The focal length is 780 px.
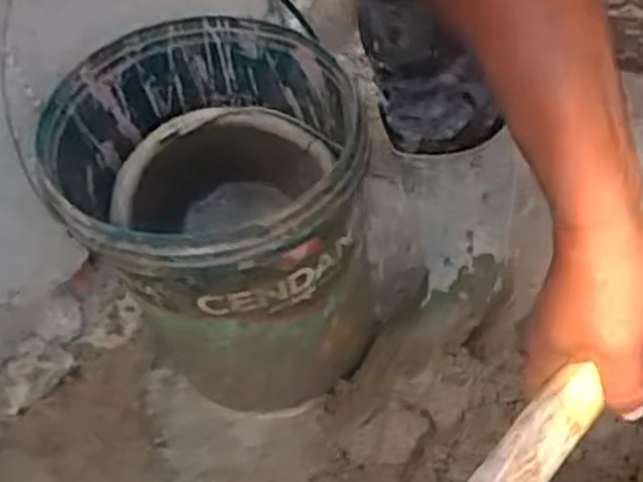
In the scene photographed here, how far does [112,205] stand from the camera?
89.4 centimetres

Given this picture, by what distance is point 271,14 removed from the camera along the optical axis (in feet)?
4.11

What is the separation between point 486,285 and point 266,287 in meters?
0.29

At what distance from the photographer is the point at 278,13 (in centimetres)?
126.0

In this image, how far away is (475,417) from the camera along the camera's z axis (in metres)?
0.86

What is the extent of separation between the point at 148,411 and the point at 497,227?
0.49m

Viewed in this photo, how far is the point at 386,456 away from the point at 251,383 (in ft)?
0.63

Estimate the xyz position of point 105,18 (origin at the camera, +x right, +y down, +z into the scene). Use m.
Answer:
(-0.232, -0.241, 0.998)

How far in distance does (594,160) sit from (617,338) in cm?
9.3

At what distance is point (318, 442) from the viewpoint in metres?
0.96

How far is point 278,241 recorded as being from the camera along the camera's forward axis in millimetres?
737

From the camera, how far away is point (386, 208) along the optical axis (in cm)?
116.6

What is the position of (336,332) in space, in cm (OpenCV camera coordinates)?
(2.0, 10.9, 91.9)

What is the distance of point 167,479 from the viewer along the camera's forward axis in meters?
0.97

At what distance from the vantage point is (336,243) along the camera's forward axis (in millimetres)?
814

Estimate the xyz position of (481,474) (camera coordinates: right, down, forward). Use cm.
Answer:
(9.3, 13.7, 43.4)

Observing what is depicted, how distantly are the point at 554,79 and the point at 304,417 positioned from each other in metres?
0.69

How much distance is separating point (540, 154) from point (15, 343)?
2.534ft
